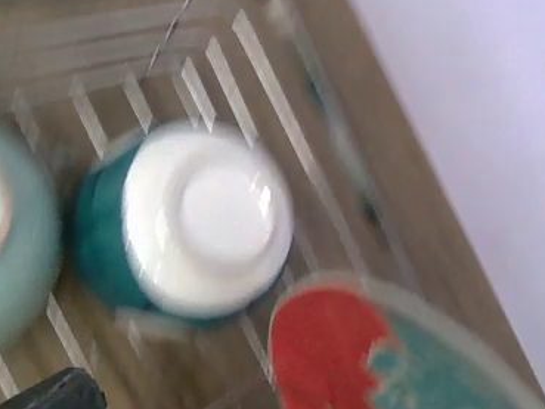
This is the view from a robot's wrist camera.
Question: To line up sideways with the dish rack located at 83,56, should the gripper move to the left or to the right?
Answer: Left

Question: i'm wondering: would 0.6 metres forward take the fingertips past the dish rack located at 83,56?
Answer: Yes

